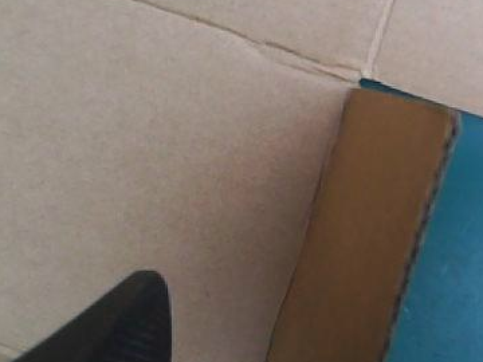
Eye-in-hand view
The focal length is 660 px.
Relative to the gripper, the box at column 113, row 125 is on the left.
